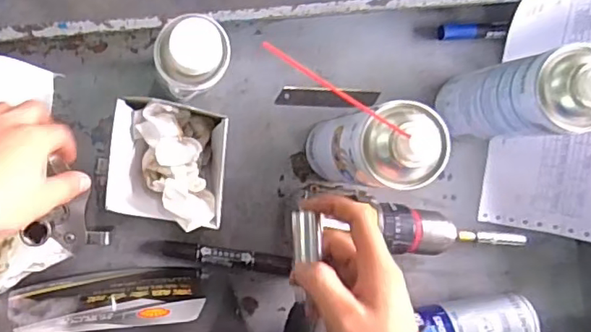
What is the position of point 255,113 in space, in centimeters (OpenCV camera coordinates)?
(-4.2, -5.1, 55.5)

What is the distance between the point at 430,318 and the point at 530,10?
298 millimetres

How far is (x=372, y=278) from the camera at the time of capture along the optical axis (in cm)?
38.1

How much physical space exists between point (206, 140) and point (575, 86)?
0.929 ft

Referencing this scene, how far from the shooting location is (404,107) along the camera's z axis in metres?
0.421

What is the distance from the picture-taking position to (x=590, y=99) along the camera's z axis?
439 mm

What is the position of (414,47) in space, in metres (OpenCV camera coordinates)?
(0.110, -0.117, 0.592)

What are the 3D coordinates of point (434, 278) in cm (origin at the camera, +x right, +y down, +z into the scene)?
(13.2, 11.3, 60.9)

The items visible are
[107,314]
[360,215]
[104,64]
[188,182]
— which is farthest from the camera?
[104,64]

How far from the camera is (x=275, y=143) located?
560mm

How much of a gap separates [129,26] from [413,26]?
28.0cm

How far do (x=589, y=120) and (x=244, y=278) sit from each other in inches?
12.16

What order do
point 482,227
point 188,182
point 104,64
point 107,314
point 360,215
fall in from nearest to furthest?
point 107,314
point 360,215
point 188,182
point 104,64
point 482,227

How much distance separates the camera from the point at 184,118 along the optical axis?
0.493 metres

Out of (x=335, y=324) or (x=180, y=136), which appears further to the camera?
(x=180, y=136)

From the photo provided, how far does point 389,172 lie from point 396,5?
0.183m

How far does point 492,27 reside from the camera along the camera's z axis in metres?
0.597

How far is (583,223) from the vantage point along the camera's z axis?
1.983ft

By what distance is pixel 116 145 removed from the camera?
45.8 cm

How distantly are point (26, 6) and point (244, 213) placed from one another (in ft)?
2.916

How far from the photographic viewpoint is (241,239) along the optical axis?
1.799ft

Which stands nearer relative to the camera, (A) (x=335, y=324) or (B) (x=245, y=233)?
(A) (x=335, y=324)

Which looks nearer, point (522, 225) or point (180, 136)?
point (180, 136)
